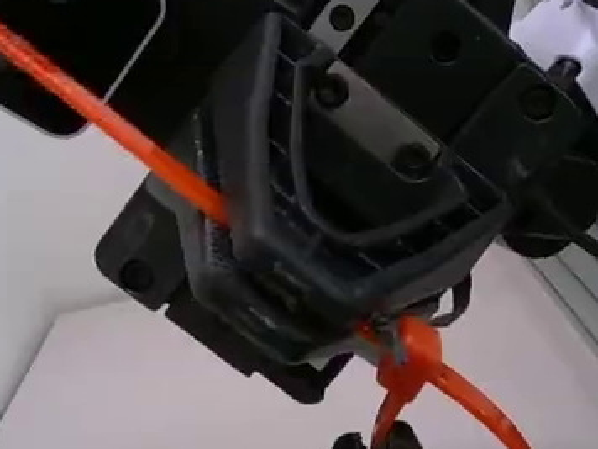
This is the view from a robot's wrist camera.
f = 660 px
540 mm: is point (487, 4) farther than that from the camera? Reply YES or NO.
NO
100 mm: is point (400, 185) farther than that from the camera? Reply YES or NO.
YES
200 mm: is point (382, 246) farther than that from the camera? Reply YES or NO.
NO
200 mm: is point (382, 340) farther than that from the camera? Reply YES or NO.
NO
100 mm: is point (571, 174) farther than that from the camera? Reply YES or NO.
YES
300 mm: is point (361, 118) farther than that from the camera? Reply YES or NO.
NO
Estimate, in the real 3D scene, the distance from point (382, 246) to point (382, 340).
15 mm
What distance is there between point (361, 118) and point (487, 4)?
126 mm
